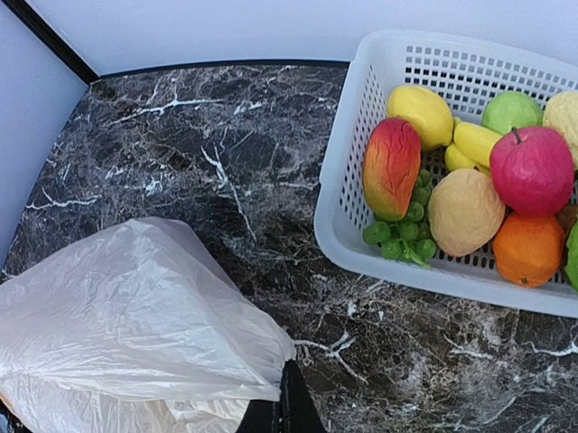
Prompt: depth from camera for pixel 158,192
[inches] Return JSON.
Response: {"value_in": 16.6}

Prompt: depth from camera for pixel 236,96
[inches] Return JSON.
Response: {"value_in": 17.6}

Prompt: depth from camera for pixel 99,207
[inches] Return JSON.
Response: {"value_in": 17.7}

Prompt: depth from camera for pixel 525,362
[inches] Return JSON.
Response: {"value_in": 8.7}

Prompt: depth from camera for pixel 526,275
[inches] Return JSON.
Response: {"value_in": 8.0}

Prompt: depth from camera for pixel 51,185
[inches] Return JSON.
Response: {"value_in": 20.6}

